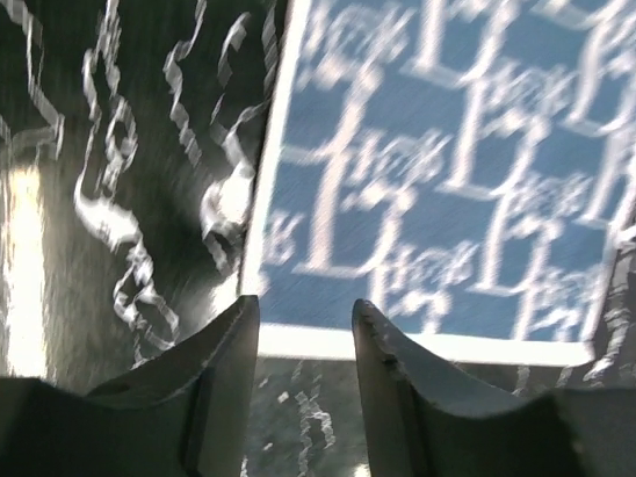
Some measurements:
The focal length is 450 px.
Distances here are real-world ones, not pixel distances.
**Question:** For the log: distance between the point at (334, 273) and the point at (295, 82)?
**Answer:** 9.8 cm

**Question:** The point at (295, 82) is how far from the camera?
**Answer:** 21.9 cm

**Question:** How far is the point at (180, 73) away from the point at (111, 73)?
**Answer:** 2.8 cm

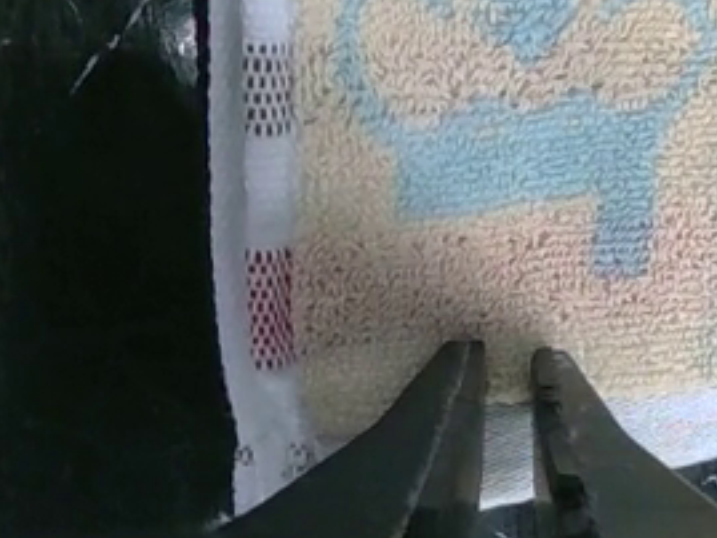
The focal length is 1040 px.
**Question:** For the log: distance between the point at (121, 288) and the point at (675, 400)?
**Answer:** 8.6 cm

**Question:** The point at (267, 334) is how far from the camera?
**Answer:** 14.0 cm

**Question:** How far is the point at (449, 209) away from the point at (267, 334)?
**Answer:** 2.9 cm

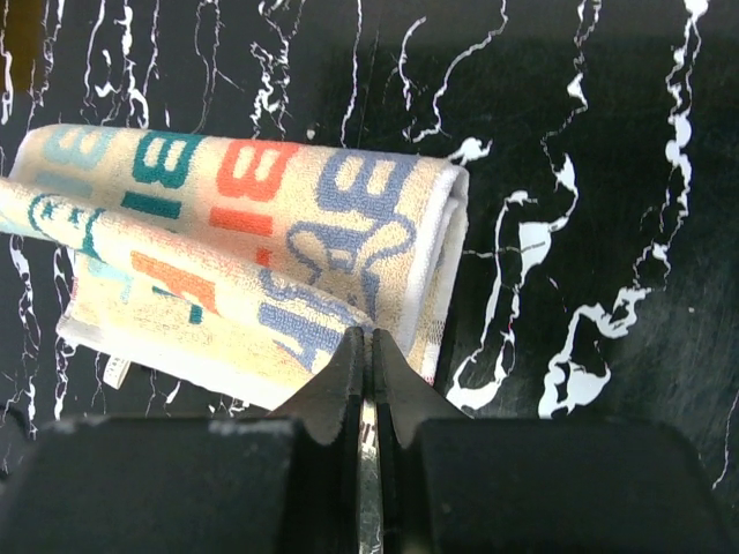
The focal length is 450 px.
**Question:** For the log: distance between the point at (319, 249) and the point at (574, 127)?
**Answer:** 11.3 cm

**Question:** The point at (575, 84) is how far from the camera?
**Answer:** 17.8 cm

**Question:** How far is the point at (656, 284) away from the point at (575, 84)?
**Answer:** 8.4 cm

